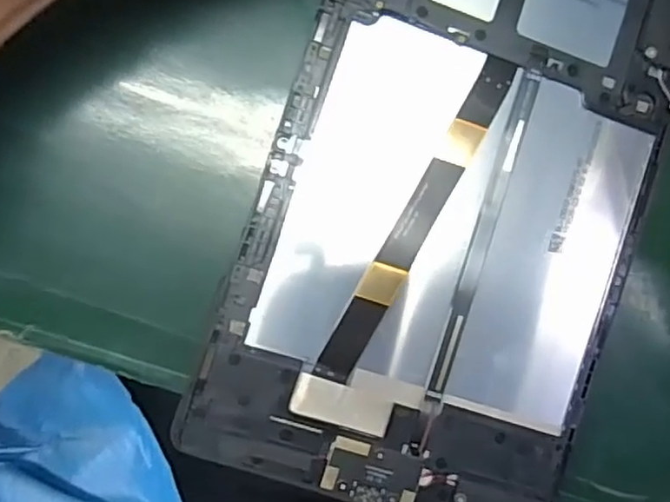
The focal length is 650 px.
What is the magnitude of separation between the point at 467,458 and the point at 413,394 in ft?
0.111

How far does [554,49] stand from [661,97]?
48mm

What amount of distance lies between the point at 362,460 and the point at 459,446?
0.038 meters

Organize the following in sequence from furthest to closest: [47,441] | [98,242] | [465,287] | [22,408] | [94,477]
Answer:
[22,408] > [47,441] > [94,477] > [98,242] > [465,287]

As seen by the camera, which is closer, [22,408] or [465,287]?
[465,287]

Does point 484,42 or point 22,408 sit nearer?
point 484,42

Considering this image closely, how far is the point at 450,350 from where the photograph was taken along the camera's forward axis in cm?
24.9

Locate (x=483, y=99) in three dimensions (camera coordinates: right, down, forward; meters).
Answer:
(0.059, -0.060, 0.250)

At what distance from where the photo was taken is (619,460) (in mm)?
282

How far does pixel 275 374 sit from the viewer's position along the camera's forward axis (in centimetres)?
24.8

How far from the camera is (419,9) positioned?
9.77 inches

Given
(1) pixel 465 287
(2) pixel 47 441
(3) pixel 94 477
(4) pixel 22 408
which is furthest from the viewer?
(4) pixel 22 408

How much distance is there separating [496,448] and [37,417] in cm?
34.3

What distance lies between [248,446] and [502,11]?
19.5 cm

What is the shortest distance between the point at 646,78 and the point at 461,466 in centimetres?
17.4

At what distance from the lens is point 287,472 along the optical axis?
0.249 m

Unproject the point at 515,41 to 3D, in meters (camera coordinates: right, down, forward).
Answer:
(0.073, -0.084, 0.250)

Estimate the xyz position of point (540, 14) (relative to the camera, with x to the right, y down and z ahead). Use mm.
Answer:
(83, -95, 250)

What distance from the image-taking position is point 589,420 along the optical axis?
283 mm

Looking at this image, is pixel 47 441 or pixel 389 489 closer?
pixel 389 489

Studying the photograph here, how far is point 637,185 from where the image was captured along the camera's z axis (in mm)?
250

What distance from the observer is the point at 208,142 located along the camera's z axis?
0.272 m

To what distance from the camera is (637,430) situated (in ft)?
0.927
